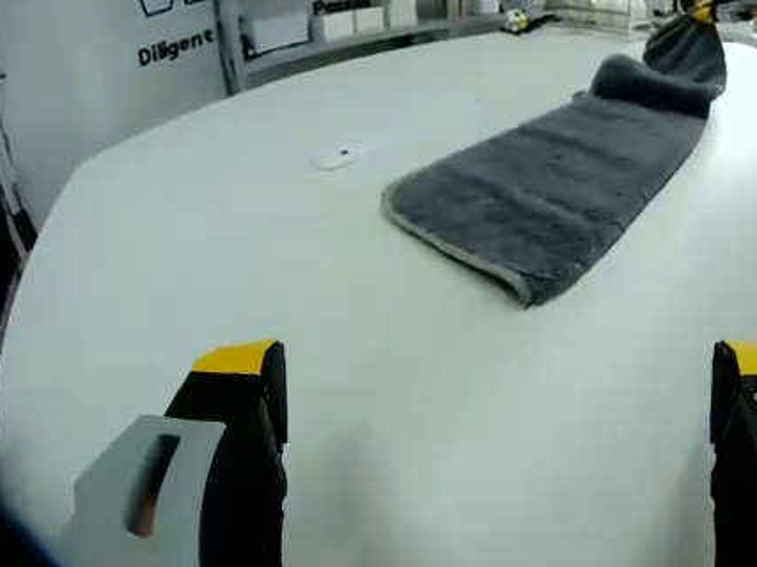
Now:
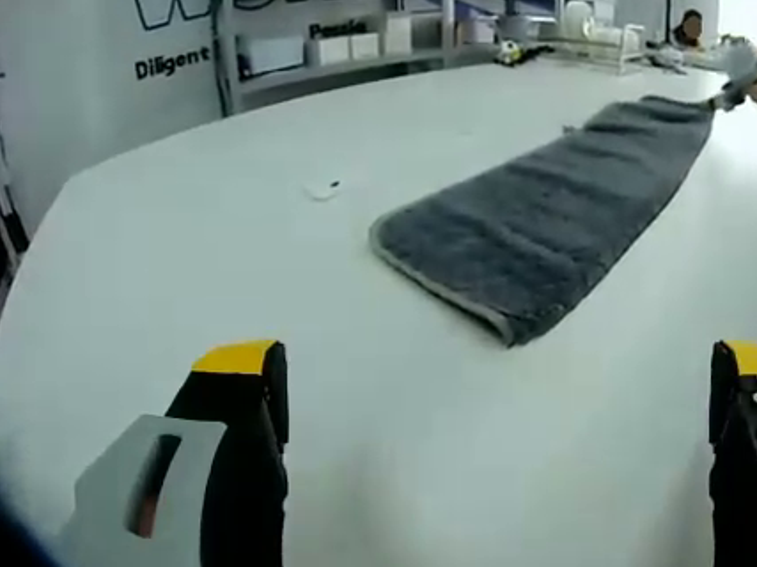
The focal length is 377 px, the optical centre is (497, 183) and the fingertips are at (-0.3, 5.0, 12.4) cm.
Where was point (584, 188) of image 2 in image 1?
[596, 150]
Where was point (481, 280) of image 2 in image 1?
[496, 241]
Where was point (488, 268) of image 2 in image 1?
[503, 228]
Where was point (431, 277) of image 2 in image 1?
[445, 239]
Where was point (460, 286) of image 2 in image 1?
[475, 247]
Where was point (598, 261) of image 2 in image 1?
[613, 221]
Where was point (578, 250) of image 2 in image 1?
[594, 210]
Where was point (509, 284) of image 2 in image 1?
[524, 243]
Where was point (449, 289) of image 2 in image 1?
[464, 251]
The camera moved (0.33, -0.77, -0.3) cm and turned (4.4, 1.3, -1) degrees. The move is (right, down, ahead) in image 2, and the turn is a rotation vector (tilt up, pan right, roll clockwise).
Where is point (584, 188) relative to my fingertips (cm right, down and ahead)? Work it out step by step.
Match in image 1: (596, 150)
Lens distortion: small
With the camera's turn undone = (596, 150) rotated by (-4.4, -1.3, 1) degrees = (587, 181)
Parallax in y = 181 - 188 = -7 px, too small to triangulate
Estimated depth ≈ 36.3 cm
Right of the camera = (x - centre x) * depth / focal length = (584 - 497) * 36.3 / 377 = 8.4 cm
Down from the camera = (y - centre y) * depth / focal length = (188 - 183) * 36.3 / 377 = 0.5 cm
Offset = (right, down, depth) - fingertips = (8.4, 0.5, 36.3) - (-0.3, 5.0, 12.4) = (8.7, -4.5, 23.9) cm
Between the fingers? no
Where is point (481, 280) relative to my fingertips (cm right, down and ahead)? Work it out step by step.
Match in image 1: (496, 241)
Lens distortion: small
With the camera's turn undone = (496, 241) rotated by (-4.4, -1.3, 1) degrees = (486, 271)
Parallax in y = 271 - 280 = -9 px, too small to triangulate
Estimated depth ≈ 23.8 cm
Right of the camera ≈ -1.0 cm
Down from the camera ≈ 6.3 cm
Offset = (right, down, depth) - fingertips = (-1.0, 6.3, 23.8) - (-0.3, 5.0, 12.4) = (-0.7, 1.3, 11.4) cm
Between the fingers? no
